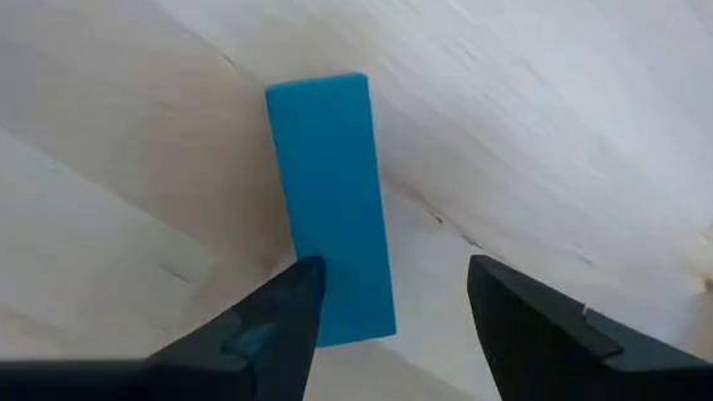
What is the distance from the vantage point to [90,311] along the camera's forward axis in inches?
4.42

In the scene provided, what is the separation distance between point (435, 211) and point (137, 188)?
79 millimetres

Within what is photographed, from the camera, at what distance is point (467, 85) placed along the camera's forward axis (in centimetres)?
10.5

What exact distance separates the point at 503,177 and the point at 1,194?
5.04 inches

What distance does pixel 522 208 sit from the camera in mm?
119

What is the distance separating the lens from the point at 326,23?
96 mm

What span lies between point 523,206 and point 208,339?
3.68 inches

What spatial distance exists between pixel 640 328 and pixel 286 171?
135mm

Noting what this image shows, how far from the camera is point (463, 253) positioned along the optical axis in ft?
0.399

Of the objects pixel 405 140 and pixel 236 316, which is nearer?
pixel 236 316

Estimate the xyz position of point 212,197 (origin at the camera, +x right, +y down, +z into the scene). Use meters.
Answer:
(-0.037, -0.001, 0.106)

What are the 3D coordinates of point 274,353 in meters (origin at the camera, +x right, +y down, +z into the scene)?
(-0.013, 0.024, 0.065)

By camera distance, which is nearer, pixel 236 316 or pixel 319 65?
pixel 236 316

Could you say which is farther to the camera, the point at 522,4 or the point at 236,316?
the point at 522,4

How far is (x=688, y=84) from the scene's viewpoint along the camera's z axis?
0.113 meters

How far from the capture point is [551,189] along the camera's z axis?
0.118 meters

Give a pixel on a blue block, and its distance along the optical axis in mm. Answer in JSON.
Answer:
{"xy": [330, 206], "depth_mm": 98}

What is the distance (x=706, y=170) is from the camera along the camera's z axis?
123 millimetres
